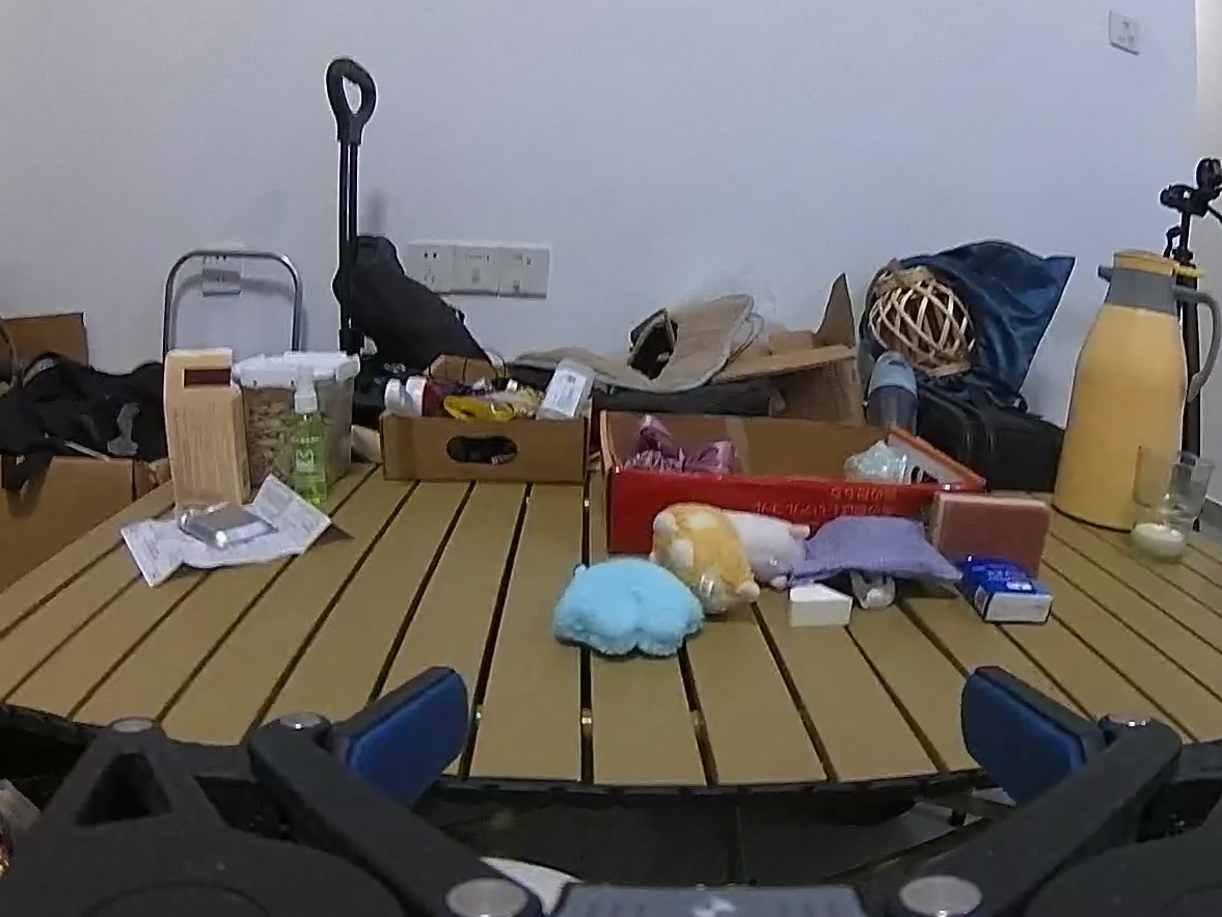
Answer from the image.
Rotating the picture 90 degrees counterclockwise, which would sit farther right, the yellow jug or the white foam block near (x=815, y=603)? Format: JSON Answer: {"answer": "the white foam block"}
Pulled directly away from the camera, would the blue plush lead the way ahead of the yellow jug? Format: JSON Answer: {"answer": "no"}
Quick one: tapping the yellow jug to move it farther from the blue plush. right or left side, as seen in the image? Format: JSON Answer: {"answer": "left"}
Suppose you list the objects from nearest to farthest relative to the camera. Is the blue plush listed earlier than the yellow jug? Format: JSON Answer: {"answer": "yes"}
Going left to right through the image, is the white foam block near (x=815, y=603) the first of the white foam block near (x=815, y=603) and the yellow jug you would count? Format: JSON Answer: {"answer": "yes"}
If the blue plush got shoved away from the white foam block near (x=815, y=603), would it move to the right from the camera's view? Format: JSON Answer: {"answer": "no"}
